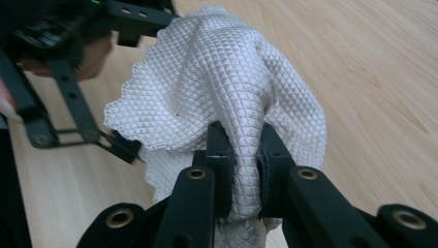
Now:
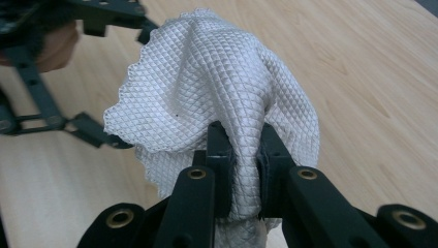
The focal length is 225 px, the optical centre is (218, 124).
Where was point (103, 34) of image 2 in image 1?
[136, 45]
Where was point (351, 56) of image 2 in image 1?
[383, 67]
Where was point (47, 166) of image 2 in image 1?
[72, 174]
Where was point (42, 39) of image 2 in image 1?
[83, 51]
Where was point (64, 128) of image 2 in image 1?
[98, 141]
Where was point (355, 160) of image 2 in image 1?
[392, 178]
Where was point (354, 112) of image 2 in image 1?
[389, 126]
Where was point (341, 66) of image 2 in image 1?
[372, 78]
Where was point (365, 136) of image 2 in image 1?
[401, 153]
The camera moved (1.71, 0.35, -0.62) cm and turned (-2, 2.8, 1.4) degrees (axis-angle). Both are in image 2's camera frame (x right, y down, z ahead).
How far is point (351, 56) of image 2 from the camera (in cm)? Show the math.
Match in image 1: (383, 67)
Lens distortion: small
Corrected for the turn = (383, 67) rotated by (2, -2.8, -1.4) degrees = (367, 57)
Shift in x = 367 - 351 = 16 px
Pixels from centre = 367 - 218 = 149 px
Depth = (focal length * move right - pixels from centre * move ahead) / shift = (225 * 1.71 - 149 * (-0.62)) / 16 = (384.75 - (-92.38)) / 16 = 477.13 / 16 = 29.8 cm
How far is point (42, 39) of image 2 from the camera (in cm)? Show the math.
Match in image 1: (83, 51)
Lens distortion: small
Corrected for the turn = (83, 51) rotated by (2, -2.8, -1.4) degrees = (64, 43)
Shift in x = 64 - 42 = 22 px
Pixels from centre = 64 - 218 = -154 px
Depth = (focal length * move right - pixels from centre * move ahead) / shift = (225 * 1.71 - (-154) * (-0.62)) / 22 = (384.75 - 95.48) / 22 = 289.27 / 22 = 13.1 cm
